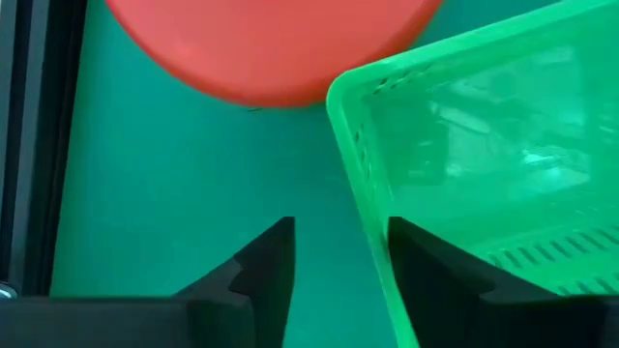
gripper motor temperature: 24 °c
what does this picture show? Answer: it's a wrist-camera view of black gripper fingers near a green plastic basket and a rounded red object on a teal-green surface.
How far does the surface at (x=332, y=230) lie from the point of view of this shot? Answer: Around 161 millimetres
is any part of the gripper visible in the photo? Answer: yes, its dark fingers show at the bottom.
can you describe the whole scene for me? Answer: a bright green plastic basket with slots sits on the right of a teal-green surface, and a smooth, rounded red object is partly in view at the top. two dark gripper fingers reach in from the bottom, with one overlapping the basket's edge. a dark and grey strip runs along the left side.
Which is more close to camera, the surface at (x=551, y=42) or the surface at (x=19, y=256)? Answer: The surface at (x=551, y=42)
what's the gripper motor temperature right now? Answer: the gripper motor is at 24 °c.
How far into the scene is the bright green basket located at (x=484, y=145), counting from the camera? Answer: Around 144 millimetres
Determine the distance from the surface at (x=332, y=230) to the bright green basket located at (x=484, y=145). Answer: Around 83 millimetres
